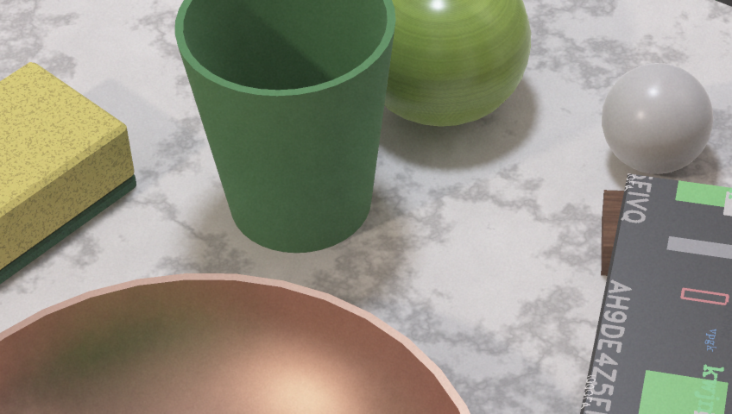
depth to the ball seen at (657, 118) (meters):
0.728
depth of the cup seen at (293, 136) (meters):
0.679
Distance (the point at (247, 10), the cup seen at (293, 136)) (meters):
0.069
